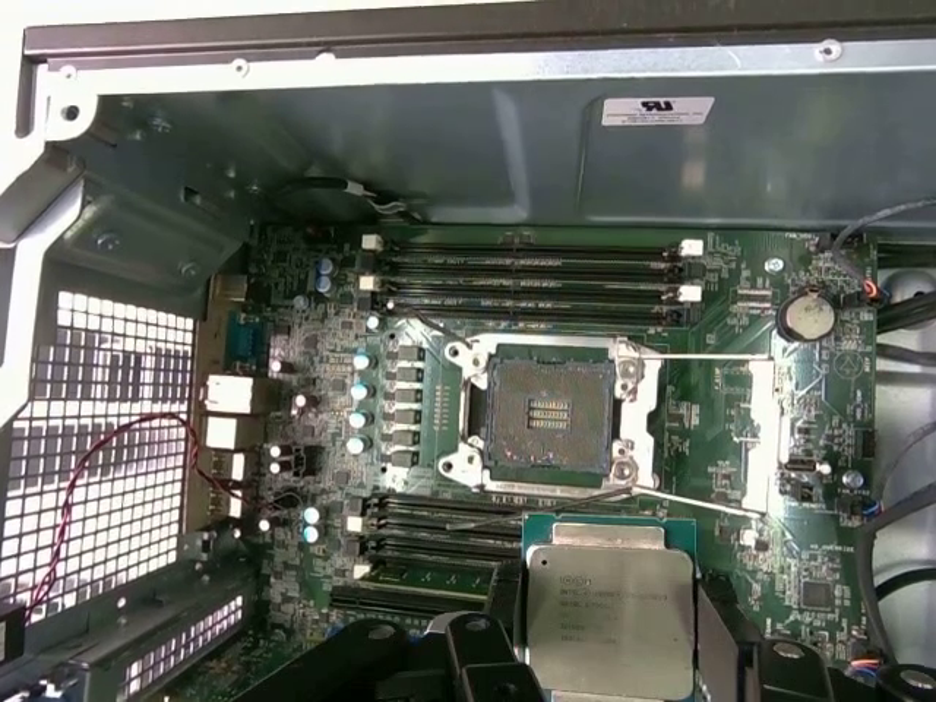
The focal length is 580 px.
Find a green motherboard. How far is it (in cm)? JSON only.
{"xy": [742, 332], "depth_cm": 23.9}
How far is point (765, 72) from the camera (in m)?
0.123
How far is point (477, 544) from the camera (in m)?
0.258
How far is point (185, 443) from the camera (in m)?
0.251
